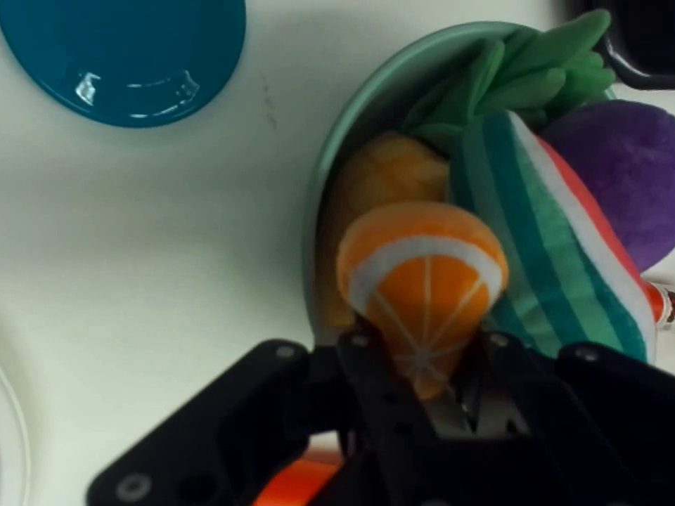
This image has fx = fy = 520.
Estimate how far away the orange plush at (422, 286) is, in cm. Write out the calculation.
Actual size ≈ 4.1 cm
Edge pixels: (373, 326), (492, 233)
Size in pixels = √((492 - 373)² + (326 - 233)²) = 151 px
Depth = focal length × actual size / size in pixels = 520 × 4.1 / 151 = 14.1 cm
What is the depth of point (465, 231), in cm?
13.6
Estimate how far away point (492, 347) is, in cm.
12.4
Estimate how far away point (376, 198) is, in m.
0.189
